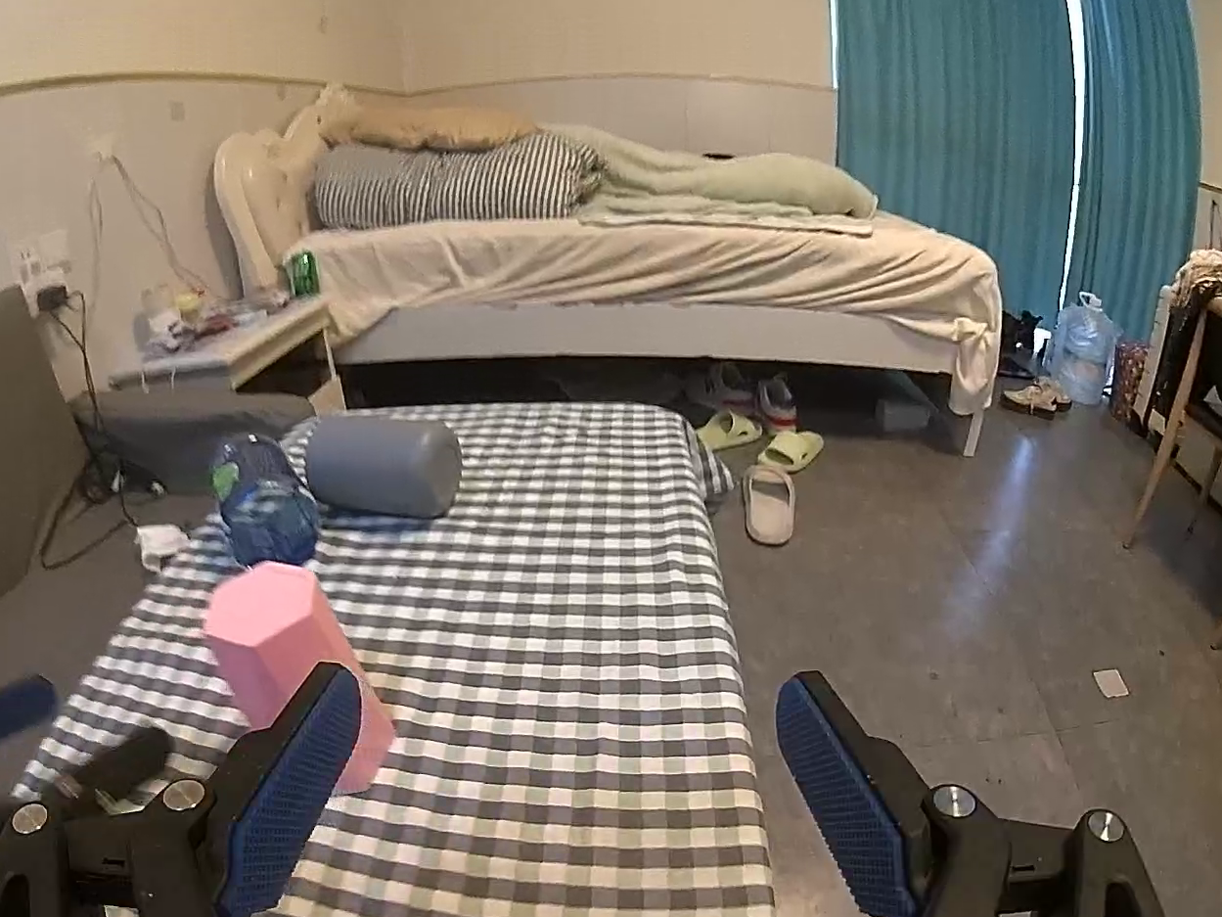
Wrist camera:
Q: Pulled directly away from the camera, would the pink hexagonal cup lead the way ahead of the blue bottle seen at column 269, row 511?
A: no
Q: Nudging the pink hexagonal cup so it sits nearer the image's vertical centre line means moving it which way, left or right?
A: right
